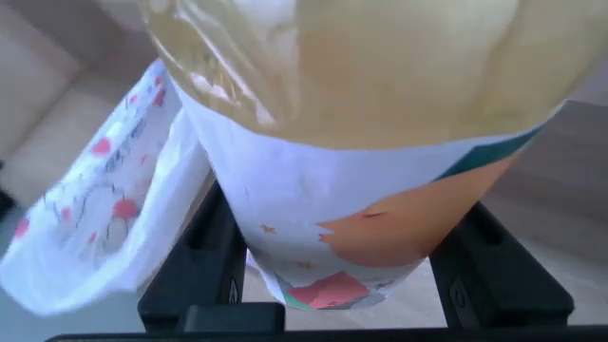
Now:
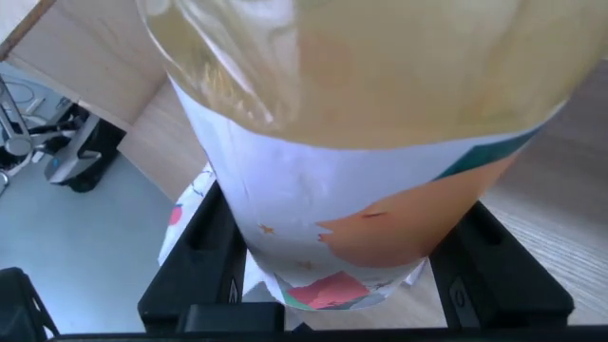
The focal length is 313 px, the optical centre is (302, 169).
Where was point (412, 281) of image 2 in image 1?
hidden
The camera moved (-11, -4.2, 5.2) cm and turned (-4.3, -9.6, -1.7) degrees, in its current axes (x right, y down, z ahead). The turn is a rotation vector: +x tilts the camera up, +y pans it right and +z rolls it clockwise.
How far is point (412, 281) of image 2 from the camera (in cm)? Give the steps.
In image 1: hidden, so can't triangulate
Depth by eye: about 31.9 cm
